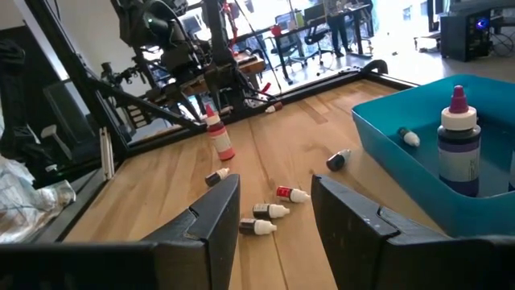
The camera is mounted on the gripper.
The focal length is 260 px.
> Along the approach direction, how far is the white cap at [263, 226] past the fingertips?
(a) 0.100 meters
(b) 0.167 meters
(b)
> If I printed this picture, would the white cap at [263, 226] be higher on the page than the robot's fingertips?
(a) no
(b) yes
(a)
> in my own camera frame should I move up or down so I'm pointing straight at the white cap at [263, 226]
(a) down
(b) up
(a)
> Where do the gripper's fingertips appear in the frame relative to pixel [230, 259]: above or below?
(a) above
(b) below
(a)
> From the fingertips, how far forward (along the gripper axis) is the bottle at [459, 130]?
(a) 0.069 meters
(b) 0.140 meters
(b)
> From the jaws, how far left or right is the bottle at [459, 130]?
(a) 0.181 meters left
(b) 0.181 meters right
(b)
